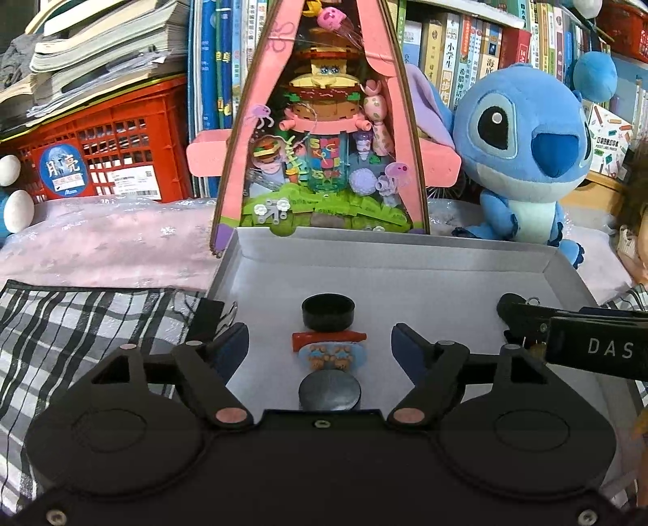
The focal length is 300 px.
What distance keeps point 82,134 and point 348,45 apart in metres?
0.300

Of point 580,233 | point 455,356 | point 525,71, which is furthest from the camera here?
point 580,233

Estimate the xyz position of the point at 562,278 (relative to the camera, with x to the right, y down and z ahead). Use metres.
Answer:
(0.223, 0.022, 0.215)

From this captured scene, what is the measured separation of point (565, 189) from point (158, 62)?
36.7 cm

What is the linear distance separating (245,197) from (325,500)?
0.209 meters

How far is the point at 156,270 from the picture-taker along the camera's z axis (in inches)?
8.72

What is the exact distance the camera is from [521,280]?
0.231m

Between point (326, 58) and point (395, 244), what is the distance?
144mm

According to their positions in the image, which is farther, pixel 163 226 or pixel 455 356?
pixel 163 226

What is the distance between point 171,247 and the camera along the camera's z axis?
0.799ft

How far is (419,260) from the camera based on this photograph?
0.232m

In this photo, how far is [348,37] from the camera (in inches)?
5.72

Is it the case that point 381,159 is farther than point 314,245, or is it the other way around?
point 314,245

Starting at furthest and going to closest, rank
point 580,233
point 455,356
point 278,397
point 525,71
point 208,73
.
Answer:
point 580,233 > point 208,73 > point 525,71 > point 278,397 > point 455,356

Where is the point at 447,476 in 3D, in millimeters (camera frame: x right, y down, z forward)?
(22, 39, 39)

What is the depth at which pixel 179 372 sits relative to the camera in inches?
3.00

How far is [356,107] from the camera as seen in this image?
186 mm

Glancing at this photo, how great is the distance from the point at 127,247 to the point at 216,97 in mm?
168

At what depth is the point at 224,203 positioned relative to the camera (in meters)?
0.214

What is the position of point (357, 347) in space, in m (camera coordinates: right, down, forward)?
(0.021, 0.054, 0.169)

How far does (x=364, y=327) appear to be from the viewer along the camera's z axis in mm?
190

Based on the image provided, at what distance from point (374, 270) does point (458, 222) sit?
0.413ft

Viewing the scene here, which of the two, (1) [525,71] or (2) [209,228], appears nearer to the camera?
(1) [525,71]
